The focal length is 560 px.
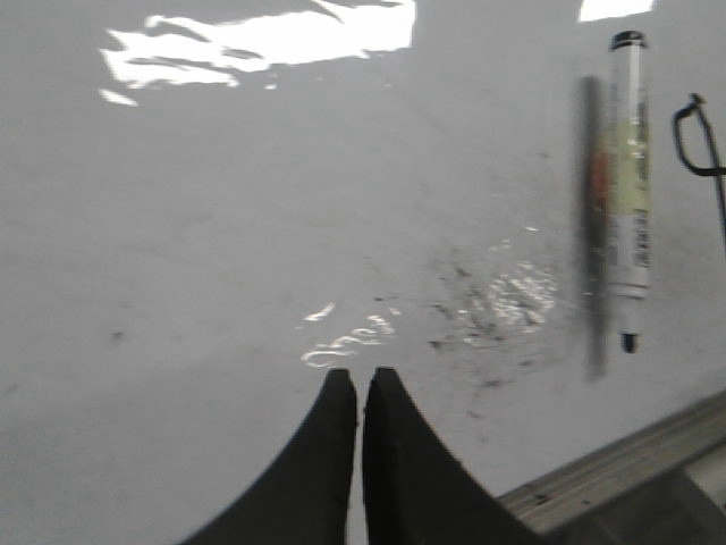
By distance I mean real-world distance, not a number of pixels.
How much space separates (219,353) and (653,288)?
0.183 metres

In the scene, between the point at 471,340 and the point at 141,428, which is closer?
the point at 141,428

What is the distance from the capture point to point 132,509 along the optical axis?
15.7cm

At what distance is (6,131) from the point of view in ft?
0.538

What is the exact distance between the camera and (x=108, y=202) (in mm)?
170

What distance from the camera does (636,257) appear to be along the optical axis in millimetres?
226

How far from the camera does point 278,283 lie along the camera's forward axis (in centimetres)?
18.2

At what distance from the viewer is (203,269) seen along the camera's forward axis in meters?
0.175

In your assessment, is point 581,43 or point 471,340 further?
point 581,43

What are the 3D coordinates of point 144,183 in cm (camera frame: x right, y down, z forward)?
(-6.8, -2.1, 17.4)

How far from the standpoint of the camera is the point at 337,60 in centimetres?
20.3

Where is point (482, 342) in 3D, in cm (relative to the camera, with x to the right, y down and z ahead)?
(4.4, 3.4, 20.6)

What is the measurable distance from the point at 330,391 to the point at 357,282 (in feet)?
0.303

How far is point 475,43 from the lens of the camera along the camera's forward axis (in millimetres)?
224

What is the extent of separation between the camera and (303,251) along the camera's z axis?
0.613 feet

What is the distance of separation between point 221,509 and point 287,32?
6.17 inches

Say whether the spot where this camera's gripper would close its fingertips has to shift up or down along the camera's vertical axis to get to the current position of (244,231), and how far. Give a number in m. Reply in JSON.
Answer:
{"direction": "up", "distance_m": 0.039}

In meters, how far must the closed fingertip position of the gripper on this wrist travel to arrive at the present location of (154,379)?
0.078

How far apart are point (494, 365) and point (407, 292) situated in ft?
0.141

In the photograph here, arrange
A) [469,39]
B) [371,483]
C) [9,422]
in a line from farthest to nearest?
[469,39]
[9,422]
[371,483]

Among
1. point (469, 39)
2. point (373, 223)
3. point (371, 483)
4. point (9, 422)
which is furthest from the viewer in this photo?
point (469, 39)

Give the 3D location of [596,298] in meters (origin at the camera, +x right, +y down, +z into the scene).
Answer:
(0.097, 0.020, 0.235)

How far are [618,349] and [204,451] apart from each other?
16.6 centimetres

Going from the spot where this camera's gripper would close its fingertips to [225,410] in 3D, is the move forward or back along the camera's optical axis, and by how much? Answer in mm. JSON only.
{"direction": "forward", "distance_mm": 53}

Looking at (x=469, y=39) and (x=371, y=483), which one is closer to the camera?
(x=371, y=483)

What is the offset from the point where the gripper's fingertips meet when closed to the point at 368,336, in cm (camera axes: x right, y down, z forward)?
(0.2, -0.4, 7.3)

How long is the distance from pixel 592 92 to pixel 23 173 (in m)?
0.216
